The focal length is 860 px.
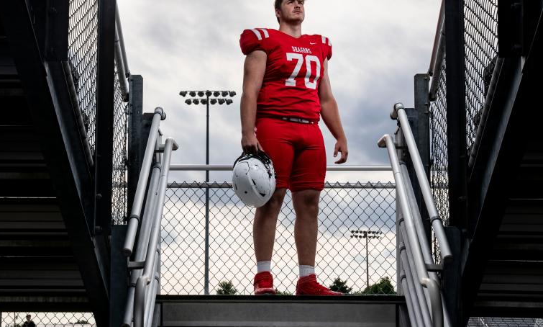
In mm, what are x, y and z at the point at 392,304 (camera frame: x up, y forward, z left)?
(-843, 5179, -724)

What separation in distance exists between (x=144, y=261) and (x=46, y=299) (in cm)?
187

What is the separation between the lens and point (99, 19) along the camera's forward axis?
4702 mm

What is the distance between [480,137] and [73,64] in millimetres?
2059

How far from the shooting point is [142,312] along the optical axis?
13.9 feet

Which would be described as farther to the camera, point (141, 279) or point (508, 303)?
point (508, 303)

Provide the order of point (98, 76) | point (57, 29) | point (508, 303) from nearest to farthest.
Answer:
point (57, 29), point (98, 76), point (508, 303)

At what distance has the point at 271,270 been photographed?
605 centimetres

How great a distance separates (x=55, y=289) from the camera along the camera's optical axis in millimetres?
5948

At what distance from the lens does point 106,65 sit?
184 inches

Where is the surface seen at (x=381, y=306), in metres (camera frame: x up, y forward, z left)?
(-0.86, 5.18, -0.66)

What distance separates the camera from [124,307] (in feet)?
15.1

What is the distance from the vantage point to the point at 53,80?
3.95 meters

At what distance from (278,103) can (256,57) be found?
1.12ft

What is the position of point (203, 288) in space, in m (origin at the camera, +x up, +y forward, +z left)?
(-0.97, 6.67, 0.53)

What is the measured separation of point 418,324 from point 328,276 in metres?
2.22

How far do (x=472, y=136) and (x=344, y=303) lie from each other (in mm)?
1313

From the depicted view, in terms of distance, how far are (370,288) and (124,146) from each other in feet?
8.96

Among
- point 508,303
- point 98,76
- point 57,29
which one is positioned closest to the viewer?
point 57,29

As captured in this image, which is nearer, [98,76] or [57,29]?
[57,29]

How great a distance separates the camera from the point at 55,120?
392cm

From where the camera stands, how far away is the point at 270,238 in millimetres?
5560

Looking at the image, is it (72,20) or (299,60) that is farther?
(299,60)
